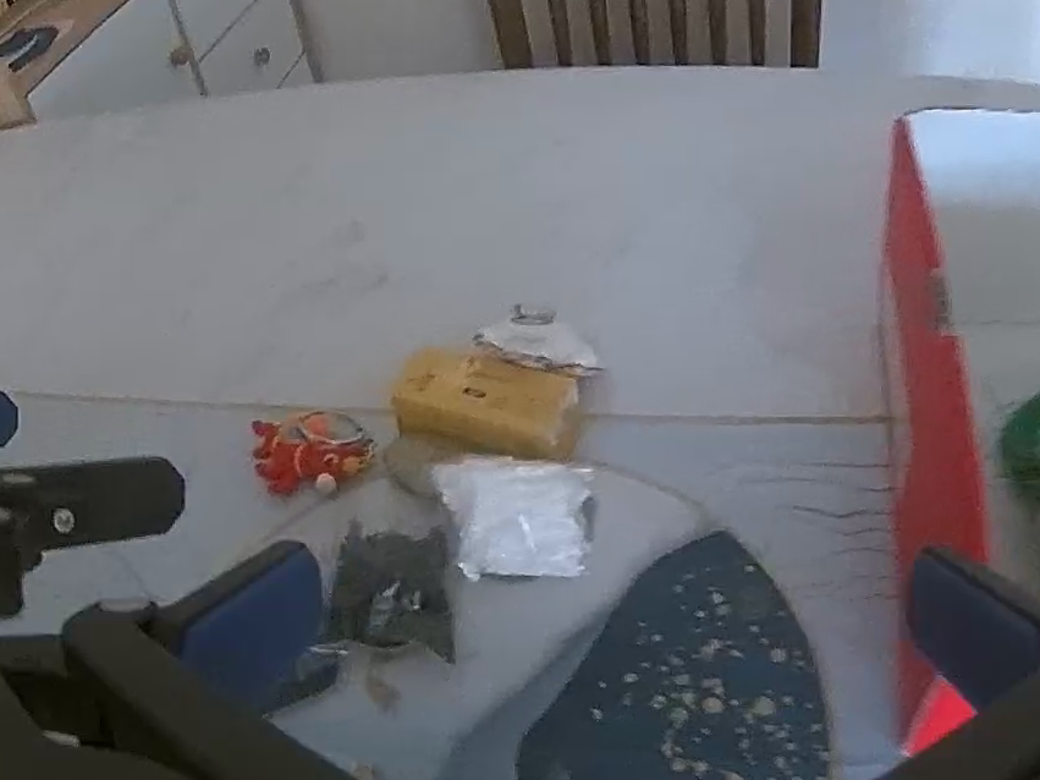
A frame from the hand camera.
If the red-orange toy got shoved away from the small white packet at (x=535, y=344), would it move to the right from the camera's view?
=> No
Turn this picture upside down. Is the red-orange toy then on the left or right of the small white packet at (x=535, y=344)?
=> Right
